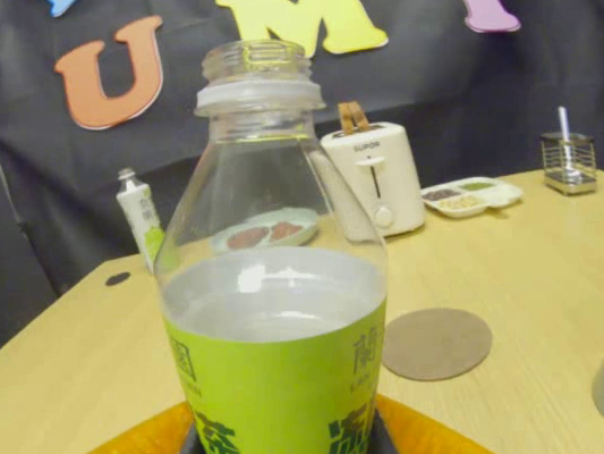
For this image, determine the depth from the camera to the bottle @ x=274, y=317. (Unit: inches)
approximately 3.2 inches
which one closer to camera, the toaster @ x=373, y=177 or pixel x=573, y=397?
pixel x=573, y=397
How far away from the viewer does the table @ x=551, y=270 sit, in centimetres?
approximately 32.2 centimetres
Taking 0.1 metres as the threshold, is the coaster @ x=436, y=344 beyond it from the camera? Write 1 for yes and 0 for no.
1
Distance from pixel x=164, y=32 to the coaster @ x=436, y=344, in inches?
approximately 32.8 inches
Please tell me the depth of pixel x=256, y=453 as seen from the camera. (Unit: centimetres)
approximately 8.6 centimetres
